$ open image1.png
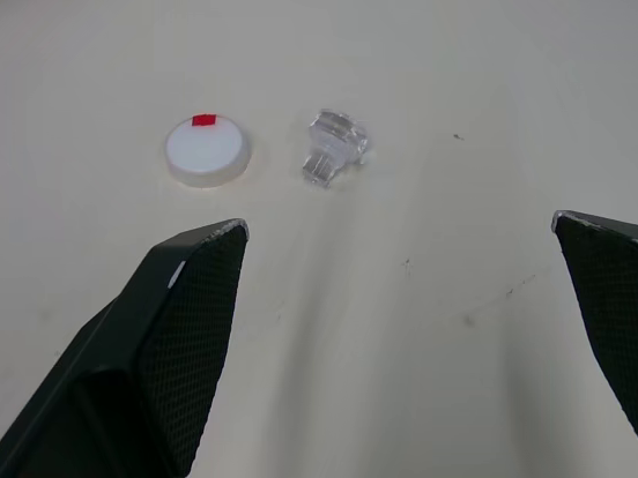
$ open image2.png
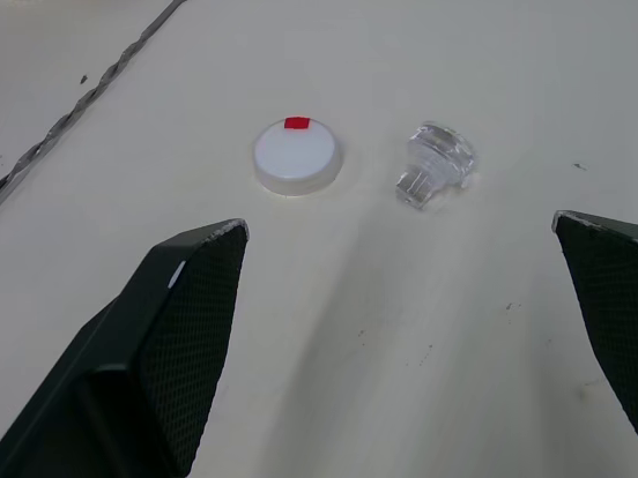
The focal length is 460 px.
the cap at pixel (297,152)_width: 4.1 cm.
